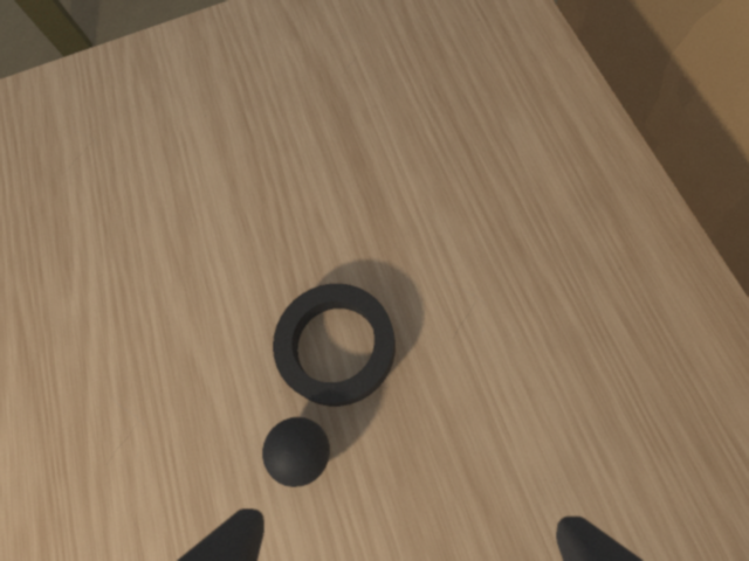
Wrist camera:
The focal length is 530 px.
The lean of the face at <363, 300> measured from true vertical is 89°.
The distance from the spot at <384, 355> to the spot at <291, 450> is 11 centimeters.
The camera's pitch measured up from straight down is 21°.
